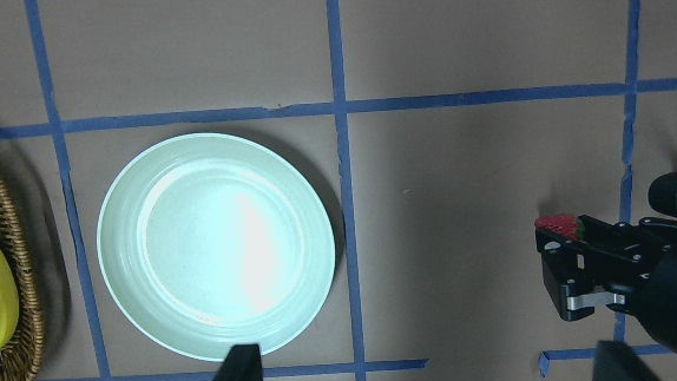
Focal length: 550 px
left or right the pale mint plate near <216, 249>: left
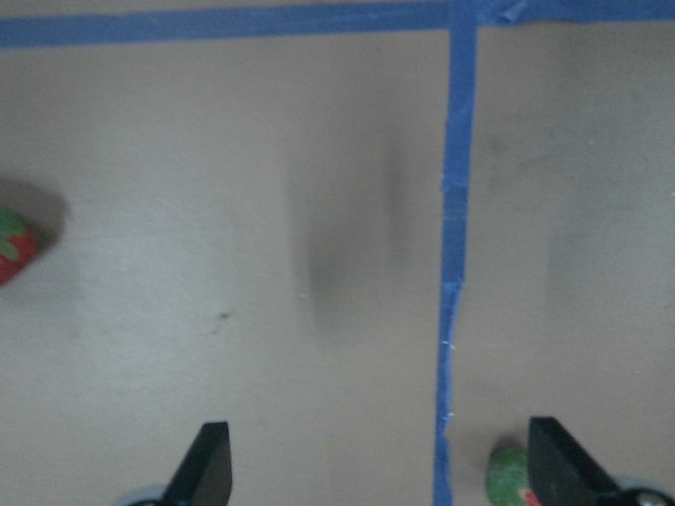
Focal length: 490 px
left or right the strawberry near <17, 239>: left
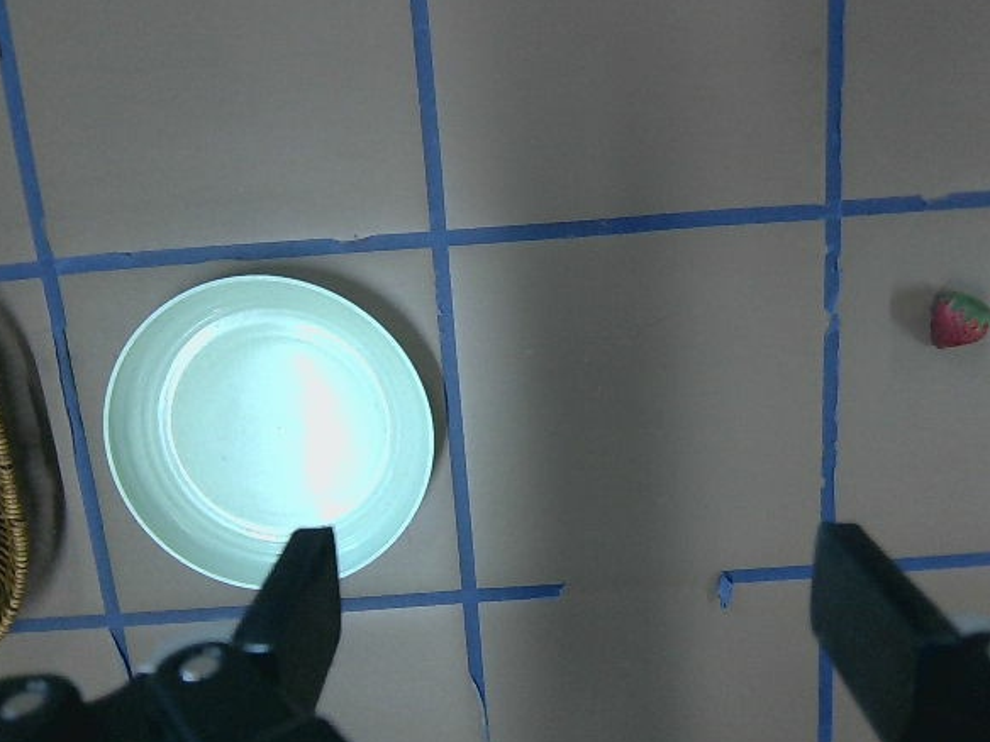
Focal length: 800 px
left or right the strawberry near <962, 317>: right
